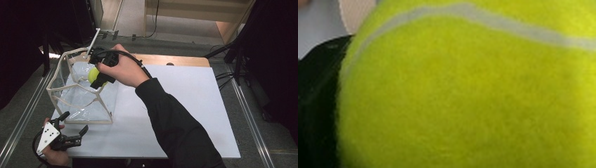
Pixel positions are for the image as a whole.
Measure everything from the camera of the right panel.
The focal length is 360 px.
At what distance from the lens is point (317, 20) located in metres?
0.355

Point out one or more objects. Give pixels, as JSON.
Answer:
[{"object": "tennis ball", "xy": [495, 109]}]

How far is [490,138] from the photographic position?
0.054 m

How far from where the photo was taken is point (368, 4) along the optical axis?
0.655 feet

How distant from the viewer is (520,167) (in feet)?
0.179

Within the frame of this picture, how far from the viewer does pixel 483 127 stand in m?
0.054

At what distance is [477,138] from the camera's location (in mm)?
54

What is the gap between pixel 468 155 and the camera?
2.15 inches

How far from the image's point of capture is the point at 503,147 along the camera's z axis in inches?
2.14
